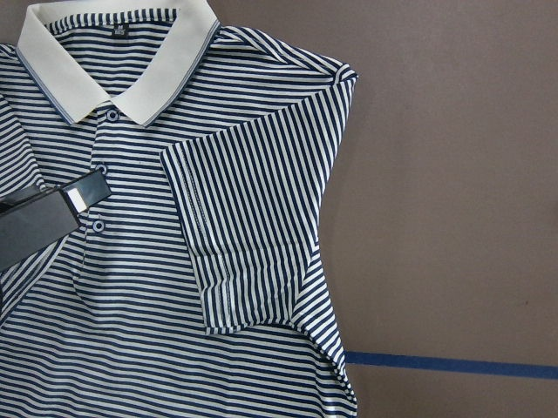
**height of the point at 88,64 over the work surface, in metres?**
0.000

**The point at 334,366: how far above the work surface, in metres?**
0.015

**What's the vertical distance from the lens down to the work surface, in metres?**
0.336

